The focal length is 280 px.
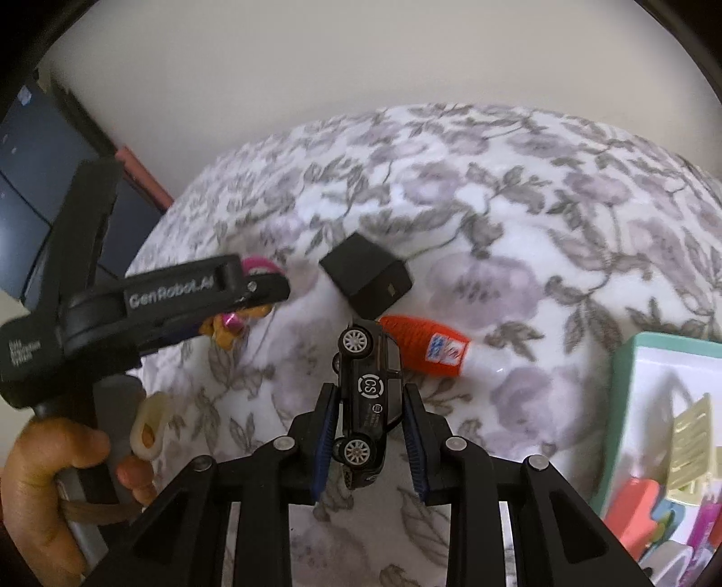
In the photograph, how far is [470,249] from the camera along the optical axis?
177mm

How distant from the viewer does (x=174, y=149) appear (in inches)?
28.87

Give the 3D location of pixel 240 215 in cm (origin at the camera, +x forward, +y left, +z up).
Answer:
(33.8, 17.4, 14.2)

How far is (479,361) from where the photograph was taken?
130 millimetres

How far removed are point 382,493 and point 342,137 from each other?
0.41 meters

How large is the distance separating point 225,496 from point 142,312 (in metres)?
0.07

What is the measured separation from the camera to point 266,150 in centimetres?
44.4

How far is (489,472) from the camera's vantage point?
64mm

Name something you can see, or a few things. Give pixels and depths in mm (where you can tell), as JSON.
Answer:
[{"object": "black charger", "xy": [368, 282], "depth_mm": 160}, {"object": "teal-rimmed box", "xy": [621, 407]}, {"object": "orange glue bottle", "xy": [424, 346], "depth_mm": 142}, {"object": "black toy car", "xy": [368, 398], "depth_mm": 106}]

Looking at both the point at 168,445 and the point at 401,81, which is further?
the point at 401,81

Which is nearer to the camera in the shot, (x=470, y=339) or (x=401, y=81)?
(x=470, y=339)

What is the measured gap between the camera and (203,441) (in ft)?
0.62

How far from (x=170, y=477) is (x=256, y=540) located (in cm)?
24.3

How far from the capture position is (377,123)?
322 millimetres

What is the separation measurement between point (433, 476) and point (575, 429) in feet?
0.32

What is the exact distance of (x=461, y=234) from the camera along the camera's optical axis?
0.18 metres

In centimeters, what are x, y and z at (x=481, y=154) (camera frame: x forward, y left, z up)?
(21.9, -11.2, 15.9)

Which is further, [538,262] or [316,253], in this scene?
[316,253]
